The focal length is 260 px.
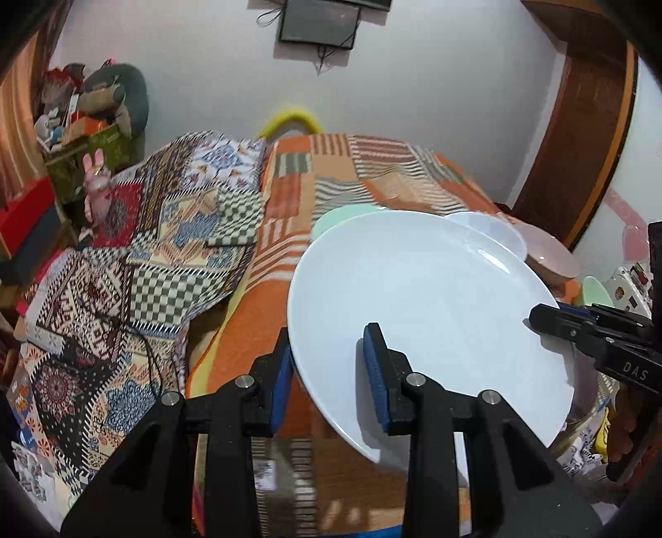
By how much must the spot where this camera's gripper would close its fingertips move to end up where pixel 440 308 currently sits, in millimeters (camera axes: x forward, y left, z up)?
(16, -68, 10)

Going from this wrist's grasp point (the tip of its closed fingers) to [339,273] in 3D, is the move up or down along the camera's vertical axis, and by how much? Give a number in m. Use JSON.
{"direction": "up", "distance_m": 0.031}

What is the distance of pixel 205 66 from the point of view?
920mm

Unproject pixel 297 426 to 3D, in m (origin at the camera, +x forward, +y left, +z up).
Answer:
(0.175, 0.028, -0.128)

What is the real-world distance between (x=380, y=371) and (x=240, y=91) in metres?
1.52

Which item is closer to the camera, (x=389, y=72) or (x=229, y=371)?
(x=229, y=371)

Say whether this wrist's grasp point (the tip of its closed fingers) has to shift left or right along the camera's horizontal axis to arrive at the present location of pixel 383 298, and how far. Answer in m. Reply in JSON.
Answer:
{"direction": "right", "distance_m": 0.030}

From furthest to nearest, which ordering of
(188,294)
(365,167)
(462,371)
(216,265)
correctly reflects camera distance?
(365,167) > (216,265) > (188,294) > (462,371)

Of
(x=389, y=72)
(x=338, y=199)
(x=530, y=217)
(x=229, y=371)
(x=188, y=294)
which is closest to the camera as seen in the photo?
(x=229, y=371)

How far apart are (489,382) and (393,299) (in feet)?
0.26

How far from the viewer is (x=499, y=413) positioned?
0.06 meters

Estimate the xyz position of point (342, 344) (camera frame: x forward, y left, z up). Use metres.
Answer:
(0.118, -0.005, -0.037)

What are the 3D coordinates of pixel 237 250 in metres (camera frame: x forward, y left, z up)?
(0.439, 0.173, 0.032)

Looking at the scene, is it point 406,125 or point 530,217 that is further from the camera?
point 530,217

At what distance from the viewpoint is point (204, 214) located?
0.51 m

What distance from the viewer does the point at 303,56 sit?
102.3cm

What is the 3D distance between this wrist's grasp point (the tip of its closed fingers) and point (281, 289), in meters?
0.17

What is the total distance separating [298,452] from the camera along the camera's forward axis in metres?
0.16

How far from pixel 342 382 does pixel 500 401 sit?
66mm

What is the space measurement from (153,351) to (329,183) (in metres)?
0.52

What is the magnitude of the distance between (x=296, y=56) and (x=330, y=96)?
1.068 feet

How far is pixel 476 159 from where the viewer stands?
1713 mm

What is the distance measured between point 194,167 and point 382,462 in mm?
679

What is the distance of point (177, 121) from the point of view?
109.2cm

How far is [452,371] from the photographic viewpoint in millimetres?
120

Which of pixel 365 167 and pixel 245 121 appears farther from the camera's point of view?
pixel 245 121

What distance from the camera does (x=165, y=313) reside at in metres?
0.36
